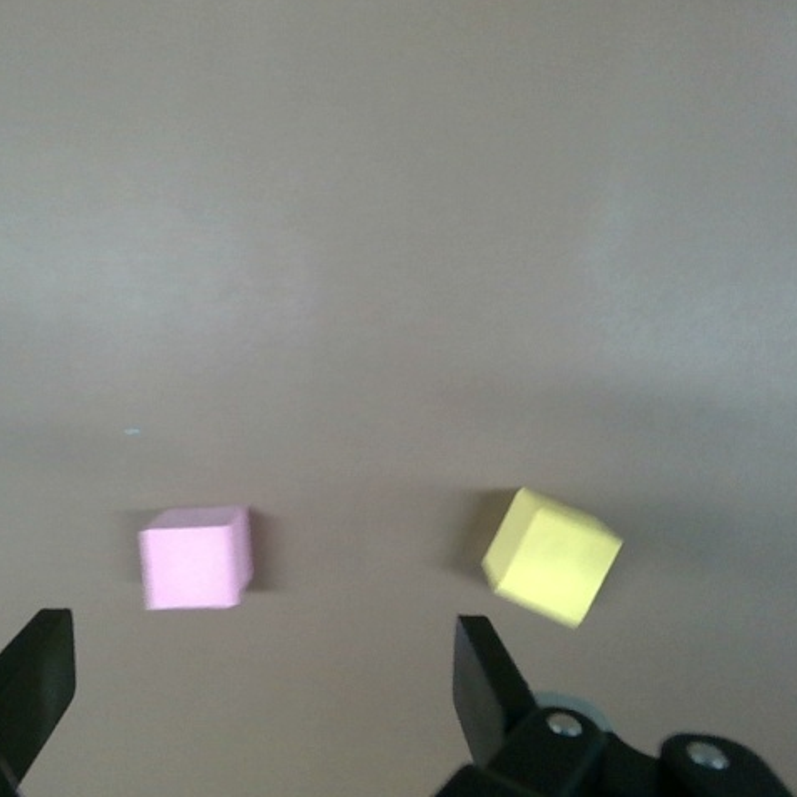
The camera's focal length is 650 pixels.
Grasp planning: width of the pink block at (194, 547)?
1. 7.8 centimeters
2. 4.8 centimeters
1.
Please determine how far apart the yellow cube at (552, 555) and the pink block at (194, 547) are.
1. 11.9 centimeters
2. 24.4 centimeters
2.
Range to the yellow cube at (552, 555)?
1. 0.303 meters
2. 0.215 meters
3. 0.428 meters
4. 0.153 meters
3.
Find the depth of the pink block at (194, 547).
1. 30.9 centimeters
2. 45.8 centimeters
2.
